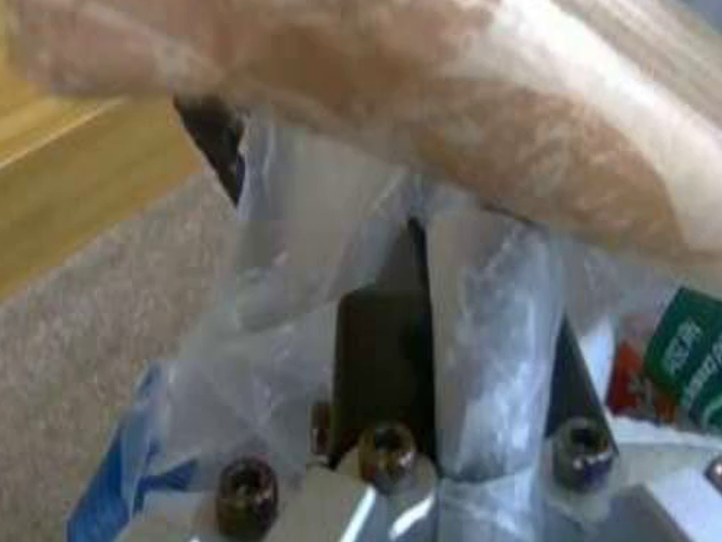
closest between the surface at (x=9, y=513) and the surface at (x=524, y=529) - the surface at (x=524, y=529)
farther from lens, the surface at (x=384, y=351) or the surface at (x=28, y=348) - the surface at (x=28, y=348)
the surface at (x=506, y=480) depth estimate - 3.8 in
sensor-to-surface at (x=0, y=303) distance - 16.2 in
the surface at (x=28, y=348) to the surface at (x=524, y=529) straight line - 14.9 in
